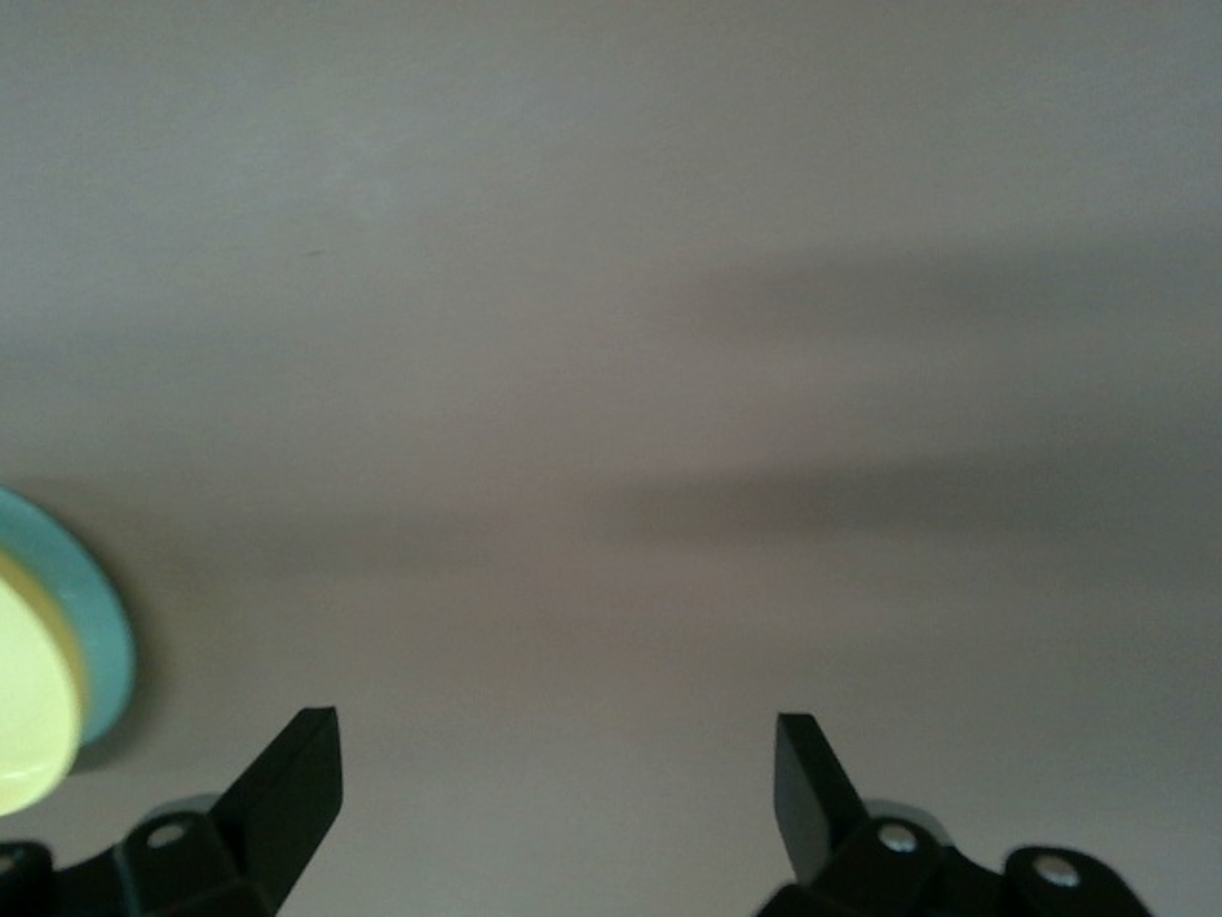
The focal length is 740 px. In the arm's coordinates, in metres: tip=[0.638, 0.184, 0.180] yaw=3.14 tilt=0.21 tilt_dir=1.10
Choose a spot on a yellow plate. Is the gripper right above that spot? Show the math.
Yellow plate: pixel (41, 654)
Going straight down, the gripper lands at: (626, 471)
Gap right in the image ≈ -0.289 m
Gap up in the image ≈ -0.090 m
Image right, in the arm's axes = (cos(yaw), sin(yaw)) = (cos(3.14), sin(3.14)) = (-1.000, 0.002)
Image up, in the arm's axes = (-sin(yaw), cos(yaw)) = (-0.002, -1.000)
Move = gap right · image right + gap up · image up = -0.289 · (-1.000, 0.002) + (-0.090) · (-0.002, -1.000) = (0.289, 0.089) m
New position = tip + move = (0.638, 0.184) + (0.289, 0.089) = (0.927, 0.273) m
Length of the move = √(0.289² + 0.089²) = 0.302 m
Lined up (within 0.02 m)? 0.302 ≥ 0.02, so no
